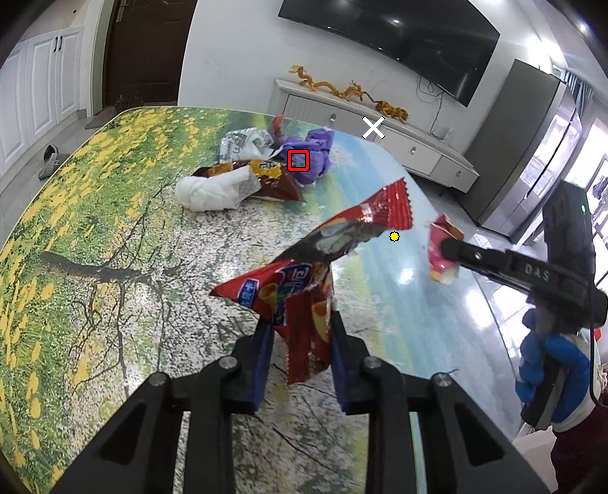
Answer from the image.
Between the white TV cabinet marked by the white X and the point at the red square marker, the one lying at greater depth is the white TV cabinet marked by the white X.
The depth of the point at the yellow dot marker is 25.9 centimetres.
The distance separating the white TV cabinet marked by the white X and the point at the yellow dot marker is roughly 125.8 centimetres.
